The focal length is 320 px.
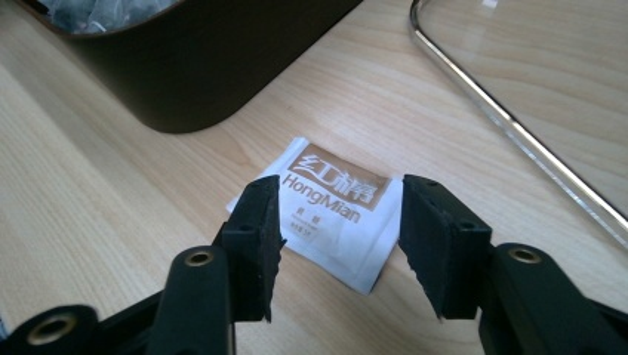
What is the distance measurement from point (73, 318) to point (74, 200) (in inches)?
5.62

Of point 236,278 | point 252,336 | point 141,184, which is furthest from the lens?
point 141,184

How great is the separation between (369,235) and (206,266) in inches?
2.99

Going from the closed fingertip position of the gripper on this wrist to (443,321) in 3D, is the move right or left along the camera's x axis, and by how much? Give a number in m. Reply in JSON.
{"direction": "right", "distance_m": 0.036}

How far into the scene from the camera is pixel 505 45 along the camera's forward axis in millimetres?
170

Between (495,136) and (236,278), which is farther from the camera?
(495,136)

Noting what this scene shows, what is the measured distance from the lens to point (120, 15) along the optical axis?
0.148 meters

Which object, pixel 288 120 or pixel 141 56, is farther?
pixel 288 120

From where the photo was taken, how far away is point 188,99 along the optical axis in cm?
15.8

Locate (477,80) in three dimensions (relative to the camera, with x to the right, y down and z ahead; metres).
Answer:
(0.082, -0.048, 0.160)

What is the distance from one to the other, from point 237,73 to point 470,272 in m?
0.140

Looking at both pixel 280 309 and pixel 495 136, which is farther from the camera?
pixel 495 136

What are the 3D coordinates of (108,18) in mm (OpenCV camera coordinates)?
(-96, -75, 150)

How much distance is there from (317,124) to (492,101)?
0.275 feet

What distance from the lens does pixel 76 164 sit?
181mm

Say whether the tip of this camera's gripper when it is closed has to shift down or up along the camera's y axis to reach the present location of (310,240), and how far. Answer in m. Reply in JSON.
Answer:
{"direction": "down", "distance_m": 0.019}

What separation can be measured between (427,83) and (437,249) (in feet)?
0.383

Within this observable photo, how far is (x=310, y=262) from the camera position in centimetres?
12.9

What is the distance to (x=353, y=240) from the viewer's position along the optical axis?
12.6cm

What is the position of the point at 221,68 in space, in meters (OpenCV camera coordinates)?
(-0.044, -0.053, 0.155)

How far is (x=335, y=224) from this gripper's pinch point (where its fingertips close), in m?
0.020

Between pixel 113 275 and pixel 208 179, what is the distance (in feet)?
0.193

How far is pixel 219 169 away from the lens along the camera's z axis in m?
0.161

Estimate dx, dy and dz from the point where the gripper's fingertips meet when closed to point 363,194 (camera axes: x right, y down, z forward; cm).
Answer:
(1.2, 0.1, 2.4)

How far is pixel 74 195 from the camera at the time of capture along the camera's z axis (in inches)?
6.66

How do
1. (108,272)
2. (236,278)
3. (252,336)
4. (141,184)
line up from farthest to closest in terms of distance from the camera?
(141,184) → (108,272) → (252,336) → (236,278)

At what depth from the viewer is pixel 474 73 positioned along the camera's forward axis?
0.164 meters
